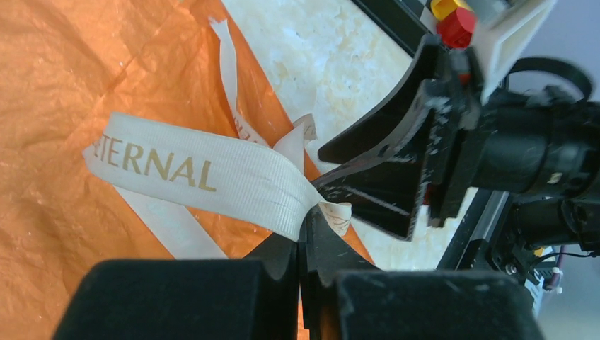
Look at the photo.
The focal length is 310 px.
please estimate depth for the spot at pixel (x=71, y=224)
(Unit: centimetres)
=> ~16.5 centimeters.
Depth of the spot at pixel (x=535, y=40) from the viewer, in centimetres?
=> ~56.1 centimeters.
Camera-to-spot at pixel (x=427, y=30) range, in centimetres?
=> ~41.3 centimeters.
the depth at the spot at pixel (x=276, y=228), in centimetres?
=> ~10.4 centimeters.
